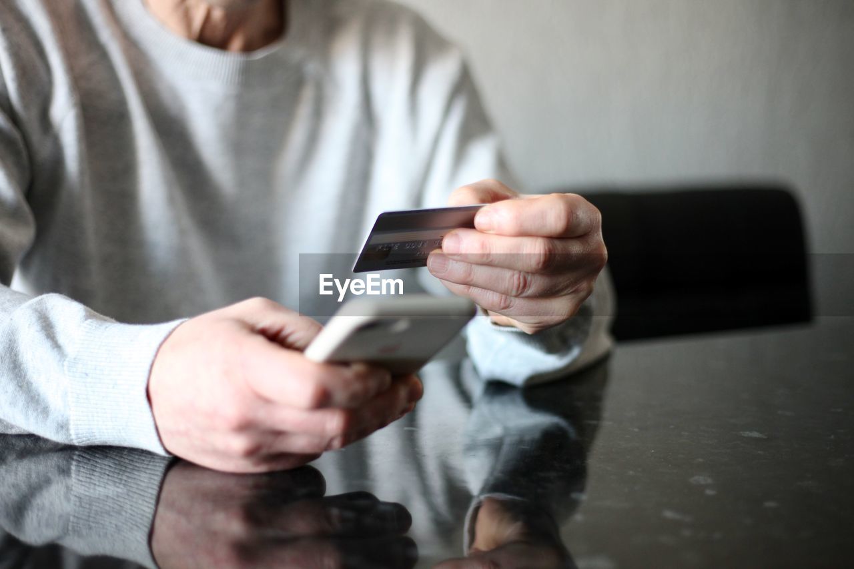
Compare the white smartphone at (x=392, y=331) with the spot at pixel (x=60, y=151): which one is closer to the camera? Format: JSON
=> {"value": "white smartphone at (x=392, y=331)"}
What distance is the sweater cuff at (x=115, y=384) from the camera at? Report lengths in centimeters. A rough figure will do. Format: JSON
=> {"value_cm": 67}
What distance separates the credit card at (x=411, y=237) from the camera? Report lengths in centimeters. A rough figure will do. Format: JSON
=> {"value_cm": 73}
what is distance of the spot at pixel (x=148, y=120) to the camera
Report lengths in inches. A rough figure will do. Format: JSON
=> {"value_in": 40}
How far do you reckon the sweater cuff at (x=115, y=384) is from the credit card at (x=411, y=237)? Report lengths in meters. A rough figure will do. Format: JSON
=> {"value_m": 0.20}
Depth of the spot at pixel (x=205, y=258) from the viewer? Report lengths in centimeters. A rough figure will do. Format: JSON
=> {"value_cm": 107}
